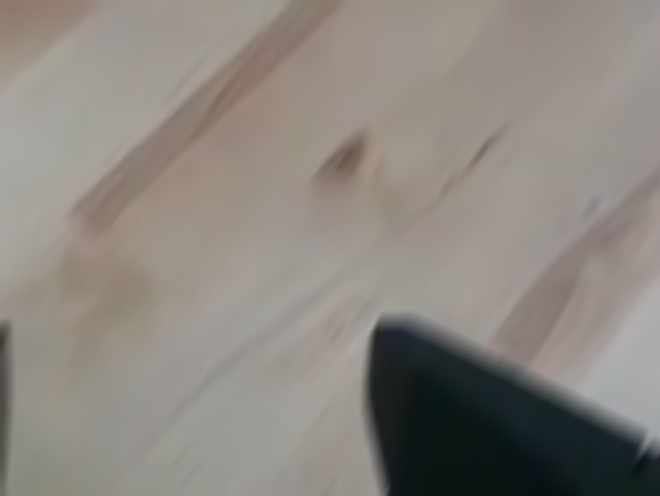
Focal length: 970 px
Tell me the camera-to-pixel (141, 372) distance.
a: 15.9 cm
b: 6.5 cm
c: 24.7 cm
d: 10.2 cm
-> c
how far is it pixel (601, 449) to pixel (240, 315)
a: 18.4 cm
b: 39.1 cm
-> a
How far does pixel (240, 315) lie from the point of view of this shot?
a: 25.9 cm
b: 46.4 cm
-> a
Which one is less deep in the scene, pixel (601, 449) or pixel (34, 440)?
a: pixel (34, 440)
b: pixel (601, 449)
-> b
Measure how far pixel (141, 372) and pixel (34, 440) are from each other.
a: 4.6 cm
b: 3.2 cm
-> b
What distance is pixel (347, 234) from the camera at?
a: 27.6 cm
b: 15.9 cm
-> a
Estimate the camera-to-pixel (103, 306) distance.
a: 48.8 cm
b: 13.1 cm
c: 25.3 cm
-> c
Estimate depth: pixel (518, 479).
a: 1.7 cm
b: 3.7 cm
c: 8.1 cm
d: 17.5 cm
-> c
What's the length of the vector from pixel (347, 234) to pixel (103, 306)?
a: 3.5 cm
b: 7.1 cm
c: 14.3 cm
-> b
